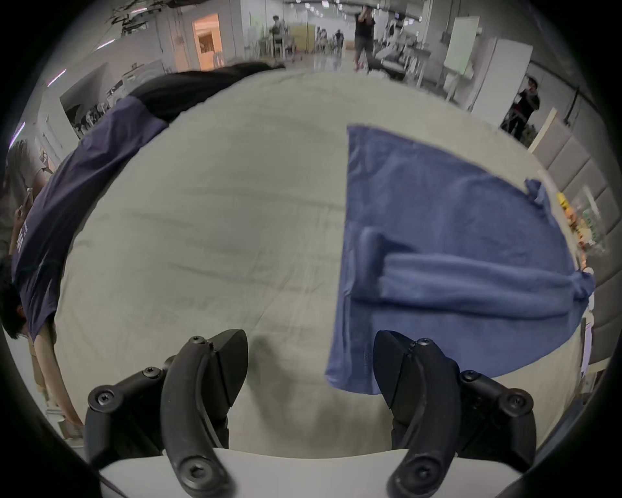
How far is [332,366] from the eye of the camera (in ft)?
0.332

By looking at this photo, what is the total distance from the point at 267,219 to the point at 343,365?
0.407 feet

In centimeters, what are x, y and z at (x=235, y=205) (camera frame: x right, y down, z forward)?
(-7.0, -4.0, 15.7)

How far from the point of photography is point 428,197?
0.196m

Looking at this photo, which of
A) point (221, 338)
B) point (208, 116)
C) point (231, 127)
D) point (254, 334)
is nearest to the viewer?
point (221, 338)

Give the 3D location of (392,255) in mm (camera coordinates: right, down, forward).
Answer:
(71, 5, 153)

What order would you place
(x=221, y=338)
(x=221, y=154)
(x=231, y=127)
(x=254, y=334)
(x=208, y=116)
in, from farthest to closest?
1. (x=208, y=116)
2. (x=231, y=127)
3. (x=221, y=154)
4. (x=254, y=334)
5. (x=221, y=338)

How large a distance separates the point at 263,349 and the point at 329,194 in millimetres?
139

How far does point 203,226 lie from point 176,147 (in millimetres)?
208

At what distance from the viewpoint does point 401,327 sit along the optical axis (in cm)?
13.5

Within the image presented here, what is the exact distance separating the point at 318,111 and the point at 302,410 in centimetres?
37.9

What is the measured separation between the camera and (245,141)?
210mm

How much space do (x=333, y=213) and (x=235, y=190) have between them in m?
0.098

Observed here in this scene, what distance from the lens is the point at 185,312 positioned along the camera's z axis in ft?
0.370

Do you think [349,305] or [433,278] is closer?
[349,305]

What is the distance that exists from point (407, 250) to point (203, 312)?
0.593ft

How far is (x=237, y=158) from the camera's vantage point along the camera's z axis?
0.192 m

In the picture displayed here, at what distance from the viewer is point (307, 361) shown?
0.337 ft

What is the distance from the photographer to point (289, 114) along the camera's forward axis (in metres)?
0.251

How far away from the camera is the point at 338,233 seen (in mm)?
145

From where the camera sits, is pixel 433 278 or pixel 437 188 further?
pixel 437 188

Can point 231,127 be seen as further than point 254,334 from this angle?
Yes

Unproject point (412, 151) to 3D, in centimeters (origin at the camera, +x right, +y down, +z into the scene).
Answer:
(16.1, -15.7, 24.0)
